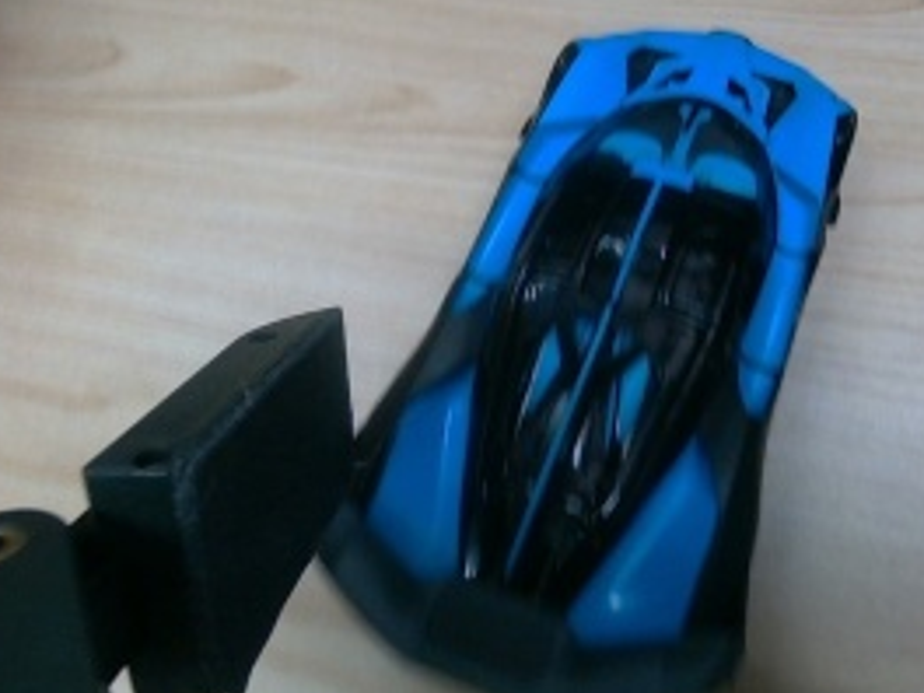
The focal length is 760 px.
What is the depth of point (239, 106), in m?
0.196
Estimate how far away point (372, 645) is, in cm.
13.5
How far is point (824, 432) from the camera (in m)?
0.152
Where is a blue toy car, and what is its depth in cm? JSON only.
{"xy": [537, 551], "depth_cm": 11.8}
